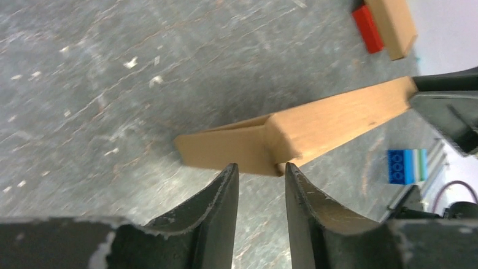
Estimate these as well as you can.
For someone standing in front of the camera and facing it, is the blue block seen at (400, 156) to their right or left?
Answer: left
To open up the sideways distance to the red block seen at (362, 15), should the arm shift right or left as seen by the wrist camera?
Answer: left
